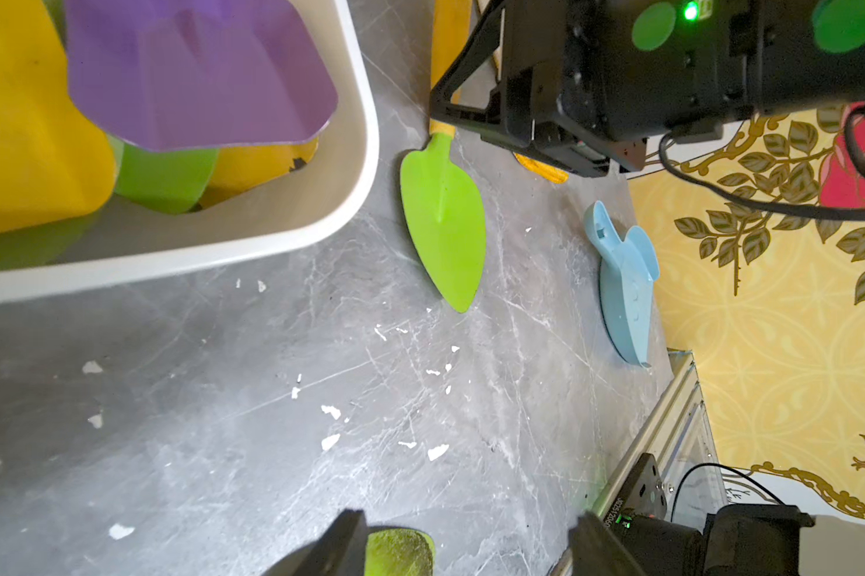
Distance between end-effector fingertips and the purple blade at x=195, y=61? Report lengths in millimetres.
about 163mm
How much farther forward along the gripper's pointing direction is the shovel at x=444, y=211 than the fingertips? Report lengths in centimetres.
about 20.2cm
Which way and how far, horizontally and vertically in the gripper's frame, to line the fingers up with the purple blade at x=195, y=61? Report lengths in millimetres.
left 90mm; up 99mm
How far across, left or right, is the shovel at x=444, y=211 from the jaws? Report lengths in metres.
left 0.010m
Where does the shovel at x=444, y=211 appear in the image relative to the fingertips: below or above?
above
